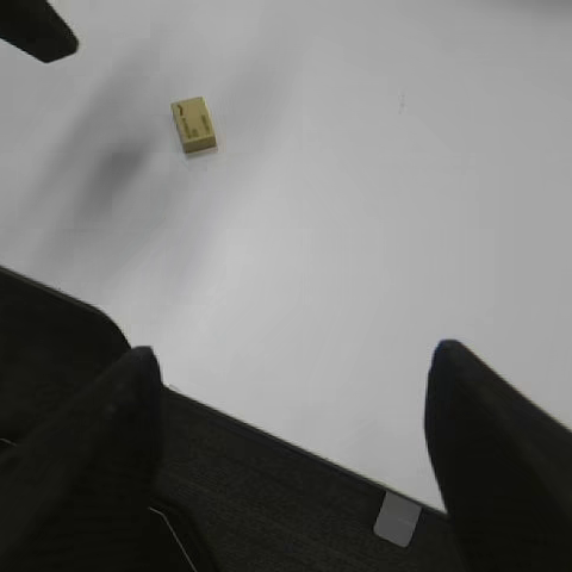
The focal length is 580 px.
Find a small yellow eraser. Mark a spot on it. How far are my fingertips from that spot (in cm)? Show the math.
Where the fingertips would meet: pixel (299, 386), depth ≈ 12.1 cm
Small yellow eraser: pixel (190, 112), depth ≈ 36.7 cm
Forward = object depth − fingertip depth = 36.7 − 12.1 = 24.6 cm
Right of the fingertips ≈ -7.1 cm
Down from the fingertips ≈ -12.0 cm
Straight-line distance = √(forward² + right² + down²) = √(24.6² + (-7.1)² + (-12.0)²) = 28.3 cm
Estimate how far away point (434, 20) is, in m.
0.423
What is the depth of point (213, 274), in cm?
33.7
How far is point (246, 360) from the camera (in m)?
0.318
